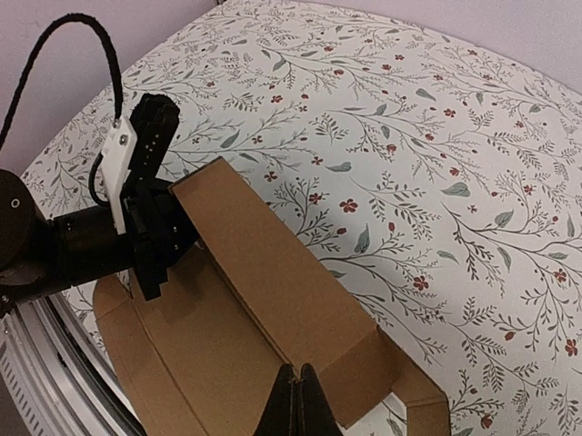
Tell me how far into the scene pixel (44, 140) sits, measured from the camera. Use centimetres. Approx. 49 cm
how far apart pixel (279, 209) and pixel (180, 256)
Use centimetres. Approx. 11 cm
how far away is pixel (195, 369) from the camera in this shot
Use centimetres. Approx. 22 cm
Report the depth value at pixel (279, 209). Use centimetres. Approx. 32 cm
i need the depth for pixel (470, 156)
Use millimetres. Approx. 319 mm
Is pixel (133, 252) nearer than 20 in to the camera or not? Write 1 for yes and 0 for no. 1
